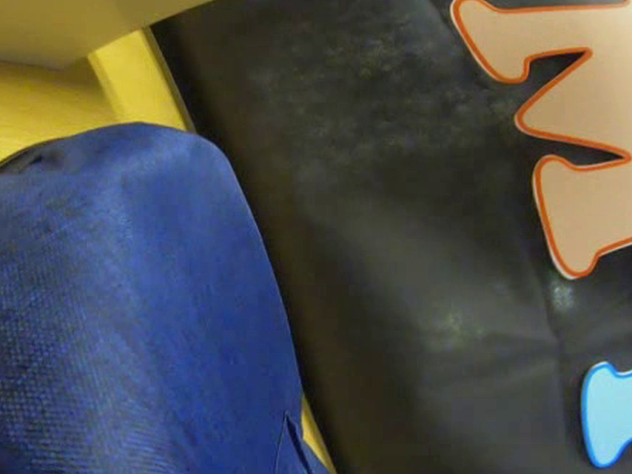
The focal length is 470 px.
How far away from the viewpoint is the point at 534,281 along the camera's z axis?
46.8 centimetres

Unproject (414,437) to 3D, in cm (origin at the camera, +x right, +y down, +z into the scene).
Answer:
(12.6, 26.7, 49.4)

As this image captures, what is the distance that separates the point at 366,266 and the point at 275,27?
1.125 ft

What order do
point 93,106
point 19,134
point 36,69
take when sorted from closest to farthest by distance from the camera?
point 19,134
point 36,69
point 93,106

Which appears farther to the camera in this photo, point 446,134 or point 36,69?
point 446,134

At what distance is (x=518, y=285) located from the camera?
0.471 m

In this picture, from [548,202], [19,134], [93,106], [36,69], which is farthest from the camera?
[548,202]

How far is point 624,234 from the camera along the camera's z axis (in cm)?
44.3

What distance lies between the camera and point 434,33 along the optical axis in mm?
458

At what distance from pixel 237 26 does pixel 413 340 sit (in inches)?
18.92

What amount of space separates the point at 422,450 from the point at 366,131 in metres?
0.428

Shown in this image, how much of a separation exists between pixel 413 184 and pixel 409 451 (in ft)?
1.181

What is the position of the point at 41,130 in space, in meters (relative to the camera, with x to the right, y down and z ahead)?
(-0.153, -0.082, 0.228)

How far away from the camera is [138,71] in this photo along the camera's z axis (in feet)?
1.409

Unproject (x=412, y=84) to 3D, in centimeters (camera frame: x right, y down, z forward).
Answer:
(10.6, -19.5, 47.5)

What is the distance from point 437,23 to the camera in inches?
17.88

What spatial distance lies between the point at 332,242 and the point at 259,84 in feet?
0.745

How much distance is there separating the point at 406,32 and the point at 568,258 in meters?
0.332

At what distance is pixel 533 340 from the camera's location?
47.0 centimetres

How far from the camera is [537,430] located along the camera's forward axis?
471mm

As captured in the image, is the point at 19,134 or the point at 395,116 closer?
the point at 19,134

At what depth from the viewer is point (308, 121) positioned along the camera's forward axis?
500mm

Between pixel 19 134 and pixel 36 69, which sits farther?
pixel 36 69
